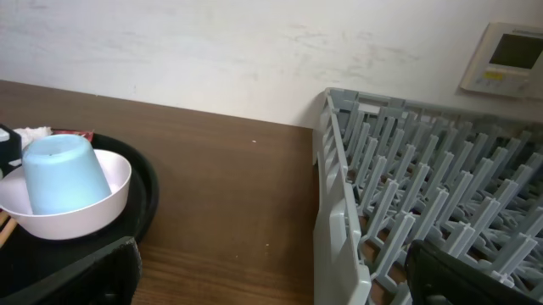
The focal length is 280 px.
### How much should the hand move in the plane perpendicular to the gripper's axis to point right at the black tray at (35,257)?
a) 22.9 cm left; 13.3 cm up
b) 22.9 cm right; 13.3 cm down
c) 22.9 cm left; 13.3 cm down
d) 22.9 cm right; 13.3 cm up
c

### How far forward until the jaws are level with the cup at (64,177)?
a) 15.6 cm
b) 6.7 cm
c) 10.2 cm
a

### How far is it from the fingertips to the white bowl at (64,225)?
a) 26.9 cm
b) 15.7 cm
a

### For alignment with the cup at (64,177), is a left correction of the hand required?
a) Yes
b) No
a

### Compute the depth of the black tray at (35,257) in camera coordinates.
a) 26.6 cm
b) 13.3 cm
a

